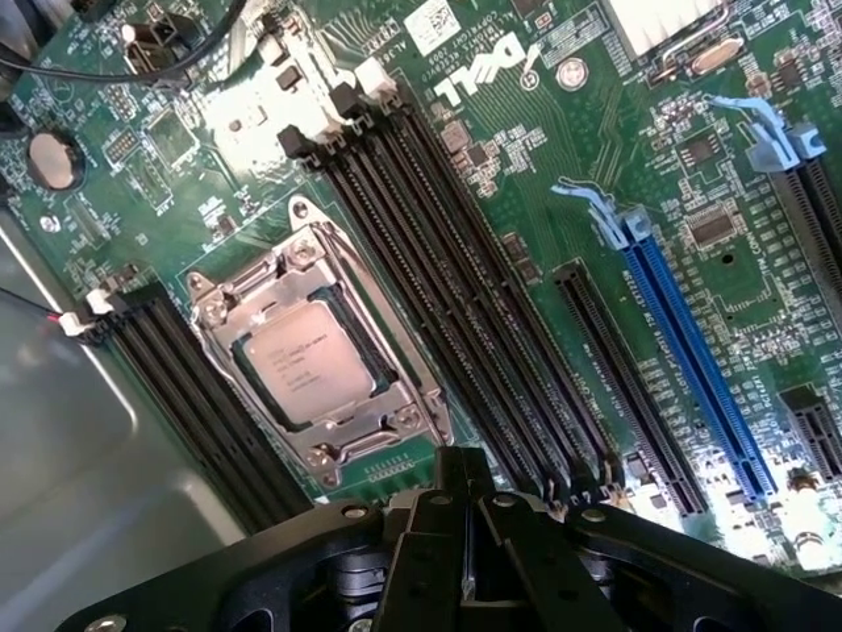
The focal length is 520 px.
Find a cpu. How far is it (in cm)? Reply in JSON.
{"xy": [307, 365], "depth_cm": 18.9}
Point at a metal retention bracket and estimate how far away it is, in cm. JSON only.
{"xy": [382, 382], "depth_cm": 18.6}
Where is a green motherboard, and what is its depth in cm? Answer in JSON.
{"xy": [525, 145], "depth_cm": 15.0}
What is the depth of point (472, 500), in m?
0.117
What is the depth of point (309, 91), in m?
0.162
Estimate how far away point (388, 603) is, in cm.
7.2
